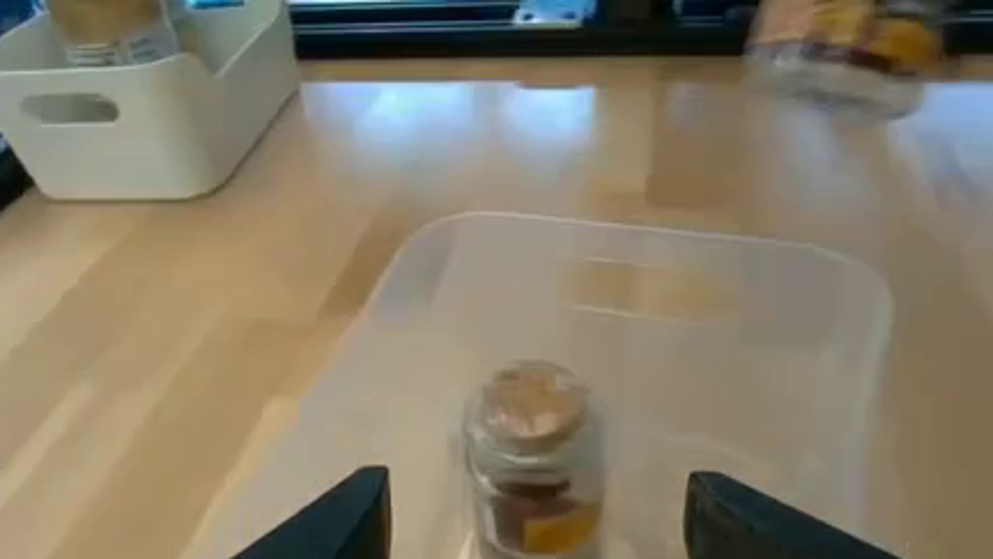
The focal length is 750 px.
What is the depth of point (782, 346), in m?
0.30
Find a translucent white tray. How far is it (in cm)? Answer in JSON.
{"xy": [718, 332], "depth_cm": 30.9}
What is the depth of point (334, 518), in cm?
8.6
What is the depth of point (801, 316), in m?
0.31
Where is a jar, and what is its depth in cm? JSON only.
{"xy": [529, 433], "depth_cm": 19.8}
